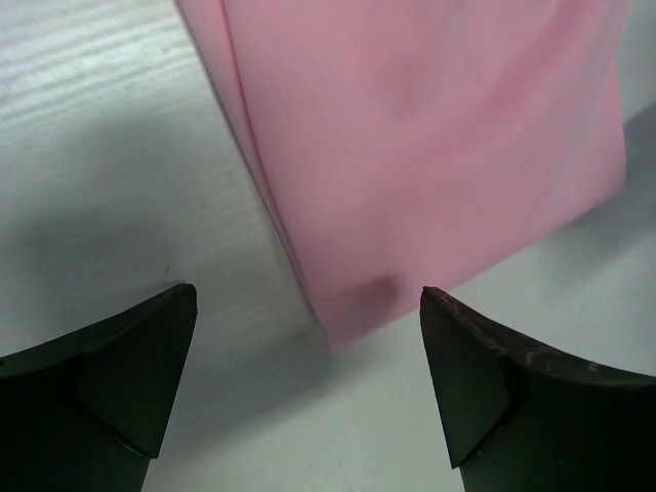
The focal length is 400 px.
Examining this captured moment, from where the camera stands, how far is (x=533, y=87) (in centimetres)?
18.8

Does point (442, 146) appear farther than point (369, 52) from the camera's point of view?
Yes

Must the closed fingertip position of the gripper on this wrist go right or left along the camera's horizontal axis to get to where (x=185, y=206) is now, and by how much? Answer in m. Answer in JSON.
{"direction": "left", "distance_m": 0.043}

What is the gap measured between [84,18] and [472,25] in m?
0.14

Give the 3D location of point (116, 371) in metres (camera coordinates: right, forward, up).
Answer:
(-0.048, 0.094, -0.029)

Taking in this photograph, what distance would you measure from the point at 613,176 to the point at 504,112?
101mm

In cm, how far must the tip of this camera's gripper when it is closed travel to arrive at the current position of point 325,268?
2.8

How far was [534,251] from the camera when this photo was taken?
0.23 metres

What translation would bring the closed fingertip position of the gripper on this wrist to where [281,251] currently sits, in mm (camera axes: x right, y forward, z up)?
(-11, 15, 16)

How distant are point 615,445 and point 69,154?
15.0cm

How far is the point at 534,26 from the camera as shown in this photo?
0.18 m

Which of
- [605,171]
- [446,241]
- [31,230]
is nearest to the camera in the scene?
[31,230]

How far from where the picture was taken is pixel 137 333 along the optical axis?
0.10 metres

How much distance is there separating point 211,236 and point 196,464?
10.4 cm

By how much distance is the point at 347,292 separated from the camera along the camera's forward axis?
18.4 centimetres

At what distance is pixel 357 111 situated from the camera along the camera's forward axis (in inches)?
6.21

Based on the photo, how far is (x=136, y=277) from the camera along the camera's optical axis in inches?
5.66

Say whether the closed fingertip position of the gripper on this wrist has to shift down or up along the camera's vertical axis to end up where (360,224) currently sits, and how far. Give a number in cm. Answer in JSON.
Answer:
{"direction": "up", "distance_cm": 2.8}

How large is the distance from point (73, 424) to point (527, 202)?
214 millimetres

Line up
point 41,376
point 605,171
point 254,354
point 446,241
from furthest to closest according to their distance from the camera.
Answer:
point 605,171, point 446,241, point 254,354, point 41,376

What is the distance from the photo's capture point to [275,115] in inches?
5.76

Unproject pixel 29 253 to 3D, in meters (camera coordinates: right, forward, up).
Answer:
(-0.093, 0.128, -0.001)

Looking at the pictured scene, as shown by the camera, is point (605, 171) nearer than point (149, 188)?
No

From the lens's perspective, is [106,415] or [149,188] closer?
[106,415]

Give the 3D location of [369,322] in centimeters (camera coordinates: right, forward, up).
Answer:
(2.4, 19.4, -3.5)

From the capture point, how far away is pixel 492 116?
18.4 cm

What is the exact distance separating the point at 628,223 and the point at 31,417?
32.9 cm
